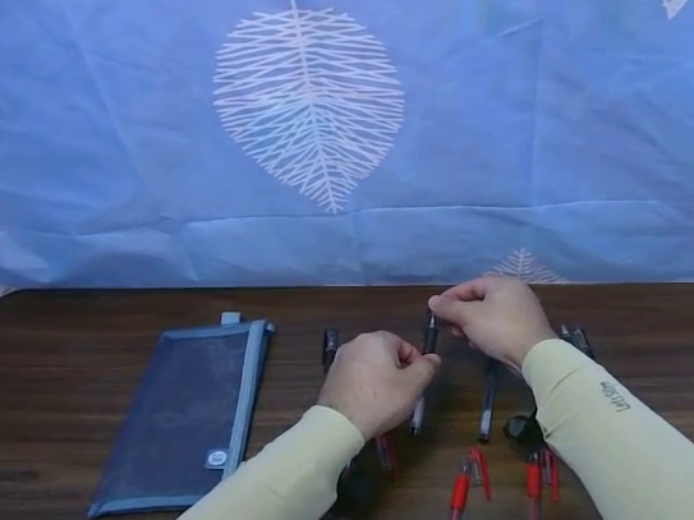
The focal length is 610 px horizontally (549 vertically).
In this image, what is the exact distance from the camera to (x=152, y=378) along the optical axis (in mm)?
638

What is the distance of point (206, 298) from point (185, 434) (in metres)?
0.227

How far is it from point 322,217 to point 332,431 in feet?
0.911

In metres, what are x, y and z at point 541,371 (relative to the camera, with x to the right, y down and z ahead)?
(0.152, 0.097, 0.463)

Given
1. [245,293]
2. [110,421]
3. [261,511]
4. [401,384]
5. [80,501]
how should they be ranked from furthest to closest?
[245,293], [110,421], [80,501], [401,384], [261,511]

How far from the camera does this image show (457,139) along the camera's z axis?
0.573 meters

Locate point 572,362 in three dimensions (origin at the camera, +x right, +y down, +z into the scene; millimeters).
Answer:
(171, 86, 447)

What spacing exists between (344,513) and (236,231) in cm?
33.0

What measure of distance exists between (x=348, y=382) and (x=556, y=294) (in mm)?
335

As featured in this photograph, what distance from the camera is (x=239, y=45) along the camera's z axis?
1.673 ft

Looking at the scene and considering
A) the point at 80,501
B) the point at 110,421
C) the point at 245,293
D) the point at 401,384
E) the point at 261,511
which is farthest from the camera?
the point at 245,293

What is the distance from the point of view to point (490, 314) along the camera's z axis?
1.666 feet

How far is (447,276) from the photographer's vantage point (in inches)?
28.59

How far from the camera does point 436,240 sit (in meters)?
0.656

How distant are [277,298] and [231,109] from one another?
0.284 meters

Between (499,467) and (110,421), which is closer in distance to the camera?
(499,467)

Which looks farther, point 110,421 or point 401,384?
point 110,421

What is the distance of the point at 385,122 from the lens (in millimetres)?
560

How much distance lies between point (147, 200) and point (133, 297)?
19.9 centimetres

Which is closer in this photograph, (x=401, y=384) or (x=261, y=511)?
(x=261, y=511)

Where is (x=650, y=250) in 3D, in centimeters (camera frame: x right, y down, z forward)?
(33.9, -1.2, 64.7)

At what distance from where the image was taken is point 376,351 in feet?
1.625

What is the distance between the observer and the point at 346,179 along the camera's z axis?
61.2 centimetres
